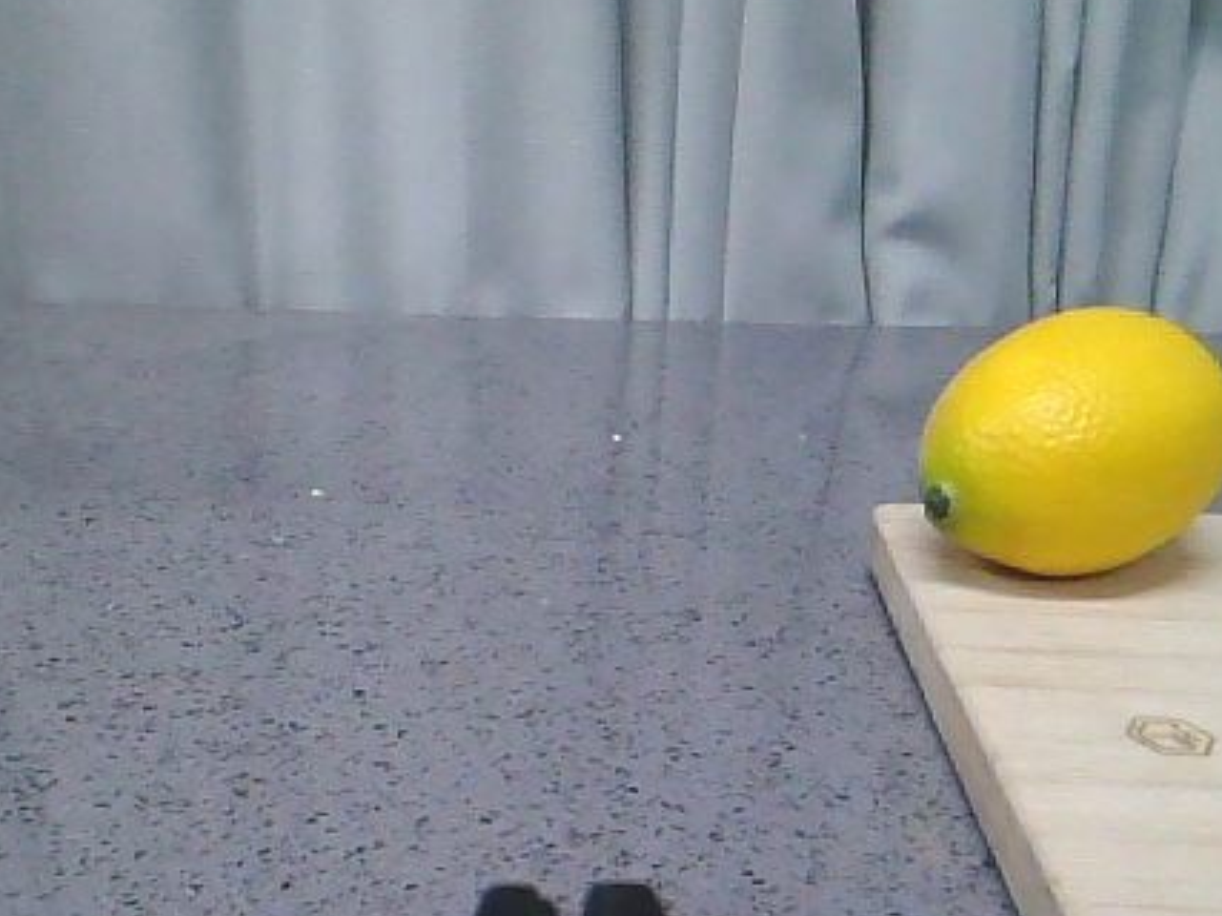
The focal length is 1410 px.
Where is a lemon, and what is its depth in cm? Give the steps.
Position in the image: (1080, 442)
Opposite edges: (1080, 310), (1080, 576)
Size in pixels = 576 - 310 = 266 px
Real size: about 6.8 cm
Distance from the camera = focal length * real size / size in pixels = 1410 * 6.8 / 266 = 36.0 cm
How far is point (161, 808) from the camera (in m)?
0.29
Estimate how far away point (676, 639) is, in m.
0.37
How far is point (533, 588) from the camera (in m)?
0.40
